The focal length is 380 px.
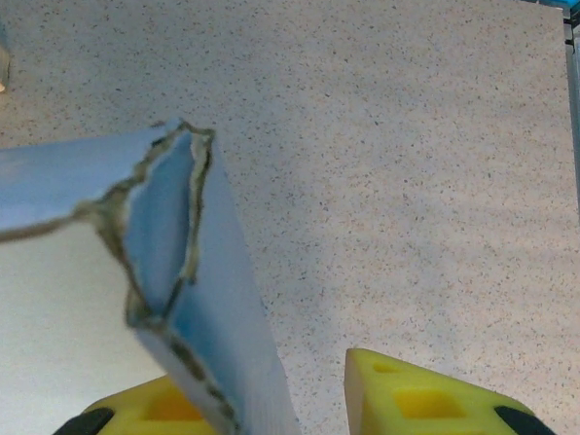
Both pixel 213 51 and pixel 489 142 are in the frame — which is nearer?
pixel 213 51

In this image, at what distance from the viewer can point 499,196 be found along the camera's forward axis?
0.404 meters

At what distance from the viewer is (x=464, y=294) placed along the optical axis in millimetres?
376

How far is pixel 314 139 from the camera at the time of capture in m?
0.377

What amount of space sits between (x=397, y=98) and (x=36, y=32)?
1.145ft

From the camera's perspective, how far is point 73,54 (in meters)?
0.350

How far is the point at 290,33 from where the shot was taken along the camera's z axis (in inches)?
15.48

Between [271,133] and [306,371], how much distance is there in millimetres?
223

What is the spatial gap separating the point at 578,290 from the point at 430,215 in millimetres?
188

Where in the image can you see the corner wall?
(235, 310)

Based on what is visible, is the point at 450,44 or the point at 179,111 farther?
the point at 450,44

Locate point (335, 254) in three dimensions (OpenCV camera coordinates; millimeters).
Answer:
(43, 35, 360)

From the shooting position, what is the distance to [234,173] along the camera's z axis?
0.356 m

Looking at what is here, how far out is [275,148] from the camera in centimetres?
36.8

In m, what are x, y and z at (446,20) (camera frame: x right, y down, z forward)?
(0.177, -0.223, 0.432)

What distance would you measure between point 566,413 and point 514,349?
0.275ft

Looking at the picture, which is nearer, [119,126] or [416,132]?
[119,126]

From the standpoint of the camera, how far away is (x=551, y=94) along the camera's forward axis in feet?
1.445
